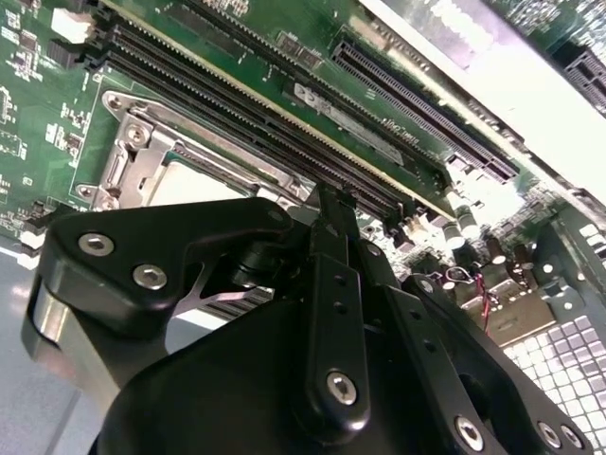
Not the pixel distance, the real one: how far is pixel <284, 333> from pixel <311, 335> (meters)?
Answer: 0.009
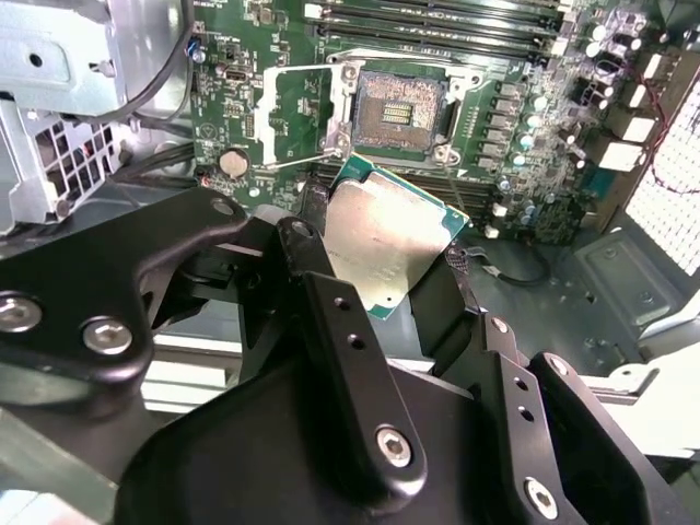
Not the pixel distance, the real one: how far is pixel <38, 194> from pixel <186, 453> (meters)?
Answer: 0.263
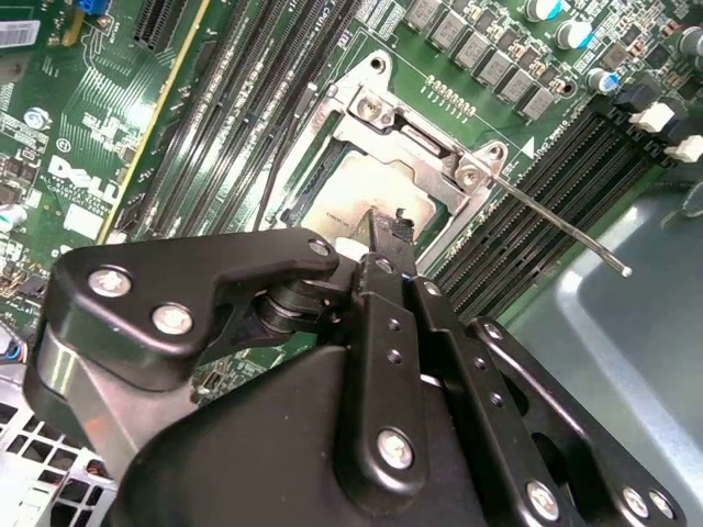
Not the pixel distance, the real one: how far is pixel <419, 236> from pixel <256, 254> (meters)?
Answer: 0.098
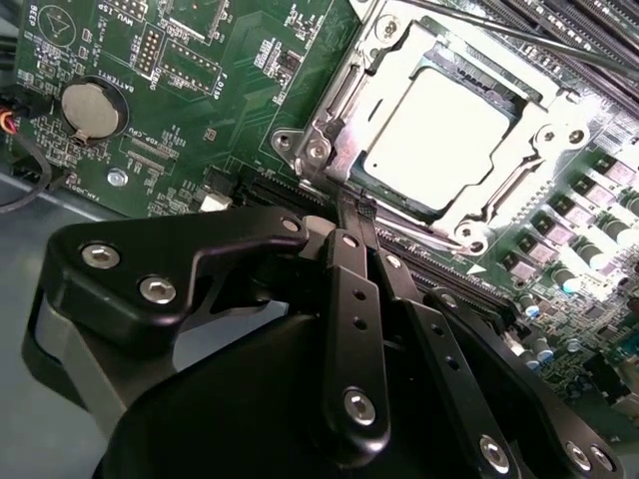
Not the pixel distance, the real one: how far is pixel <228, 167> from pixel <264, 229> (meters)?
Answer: 0.063
